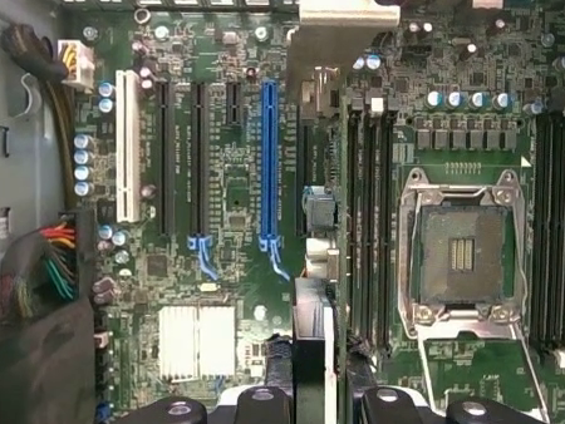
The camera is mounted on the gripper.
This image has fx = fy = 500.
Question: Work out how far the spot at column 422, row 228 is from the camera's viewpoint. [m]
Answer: 0.294 m.

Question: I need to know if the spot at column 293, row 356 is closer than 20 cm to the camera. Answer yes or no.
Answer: Yes.

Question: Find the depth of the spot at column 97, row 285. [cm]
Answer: 28.7 cm.

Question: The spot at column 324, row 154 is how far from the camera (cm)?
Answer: 29.1 cm.

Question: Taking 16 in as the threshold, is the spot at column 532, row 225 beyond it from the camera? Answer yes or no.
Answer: No.

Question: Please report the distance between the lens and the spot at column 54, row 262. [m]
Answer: 0.256 m.

